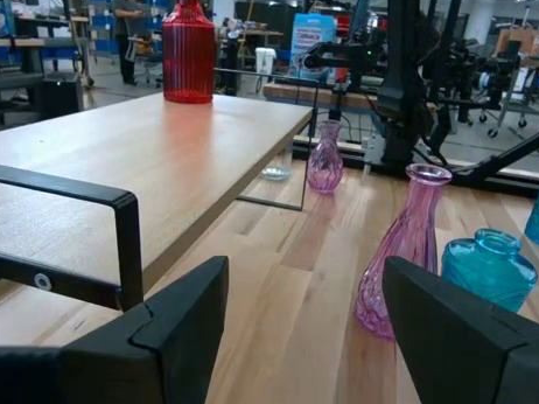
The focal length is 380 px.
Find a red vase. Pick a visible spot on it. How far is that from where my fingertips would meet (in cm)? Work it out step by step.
Where the fingertips would meet: at (311, 274), depth ≈ 11.0 cm
Red vase: at (187, 27), depth ≈ 40.9 cm
Ahead = object depth − fingertip depth = 40.9 − 11.0 = 29.9 cm
Right of the fingertips ≈ -10.7 cm
Down from the fingertips ≈ -21.5 cm
Straight-line distance = √(ahead² + right² + down²) = √(29.9² + (-10.7)² + (-21.5)²) = 38.4 cm
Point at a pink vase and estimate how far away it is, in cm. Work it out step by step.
Pixel: (407, 243)
Edges: (382, 240), (437, 263)
Size in the image = √((437 − 382)² + (263 − 240)²) = 60 px
Real size ≈ 4.6 cm
Distance from the camera = focal length × real size ÷ size in the image = 380 × 4.6 ÷ 60 = 29.1 cm
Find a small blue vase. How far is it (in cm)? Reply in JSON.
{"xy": [485, 267], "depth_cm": 28.8}
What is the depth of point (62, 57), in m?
4.059
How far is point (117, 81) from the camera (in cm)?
535.5
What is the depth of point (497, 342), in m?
0.061
